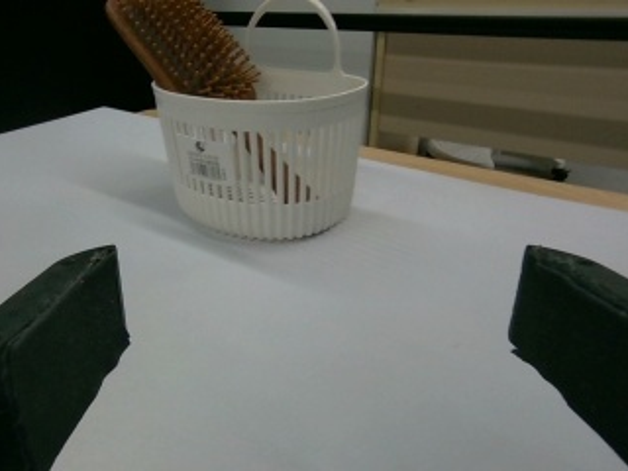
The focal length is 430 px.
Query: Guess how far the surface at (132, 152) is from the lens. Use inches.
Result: Along the camera's viewing axis, the surface at (132, 152) is 18.6 in out.
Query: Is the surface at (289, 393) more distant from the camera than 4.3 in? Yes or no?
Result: Yes
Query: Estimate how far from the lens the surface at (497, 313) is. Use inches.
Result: The surface at (497, 313) is at a depth of 9.9 in.
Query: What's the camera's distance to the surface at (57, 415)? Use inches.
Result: From where the picture was taken, the surface at (57, 415) is about 2.6 in away.
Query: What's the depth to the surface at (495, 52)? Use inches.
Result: The distance from the camera to the surface at (495, 52) is 49.4 in.
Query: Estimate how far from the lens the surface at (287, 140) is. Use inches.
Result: The distance from the camera to the surface at (287, 140) comes out to 10.6 in.
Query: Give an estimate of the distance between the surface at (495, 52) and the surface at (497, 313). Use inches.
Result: The direct distance between the surface at (495, 52) and the surface at (497, 313) works out to 48.1 in.
